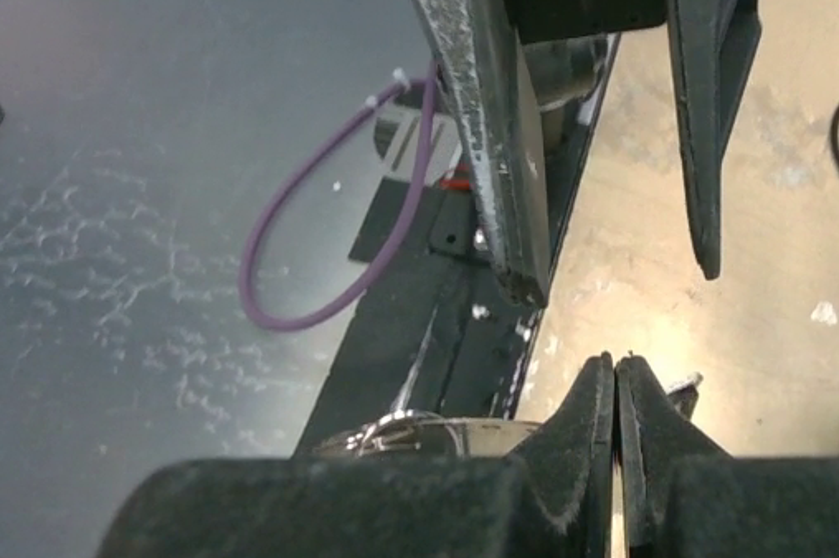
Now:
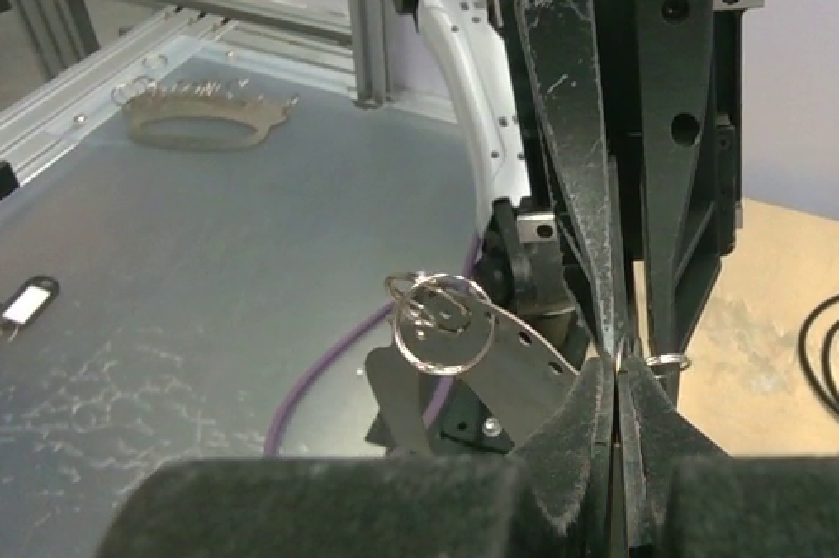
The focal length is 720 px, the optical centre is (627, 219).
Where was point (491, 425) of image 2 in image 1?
[481, 237]
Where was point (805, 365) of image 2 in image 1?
[837, 155]
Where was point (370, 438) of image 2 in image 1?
[354, 255]
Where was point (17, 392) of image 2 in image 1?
out of view
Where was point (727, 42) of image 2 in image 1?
moved
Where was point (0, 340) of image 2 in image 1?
out of view
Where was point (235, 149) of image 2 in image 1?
out of view
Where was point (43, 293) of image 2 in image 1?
out of view
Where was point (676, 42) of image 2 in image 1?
out of view
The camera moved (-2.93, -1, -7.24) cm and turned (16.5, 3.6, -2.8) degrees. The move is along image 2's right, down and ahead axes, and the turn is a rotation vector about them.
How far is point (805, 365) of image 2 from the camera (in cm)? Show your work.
Match in image 1: (837, 155)
Lens distortion: small
Corrected for the turn = (837, 155) rotated by (-16.5, -3.6, 2.8) degrees = (790, 373)
Disparity in x = 790 - 805 = -15 px
Pixels from centre = 790 - 627 = 163 px
Depth = (focal length * move right - pixels from centre * move ahead) / disparity = (720 * (-2.93) - 163 * (-7.24)) / (-15) = (-2109.6 - (-1180.12)) / (-15) = -929.48 / (-15) = 62.0 cm
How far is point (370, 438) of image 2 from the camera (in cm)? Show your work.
Match in image 1: (354, 255)
Lens distortion: small
Corrected for the turn = (354, 255) rotated by (-16.5, -3.6, 2.8) degrees = (276, 460)
Disparity in x = 276 - 370 = -94 px
Pixels from centre = 276 - 627 = -351 px
Depth = (focal length * move right - pixels from centre * move ahead) / disparity = (720 * (-2.93) - (-351) * (-7.24)) / (-94) = (-2109.6 - 2541.24) / (-94) = -4650.84 / (-94) = 49.5 cm
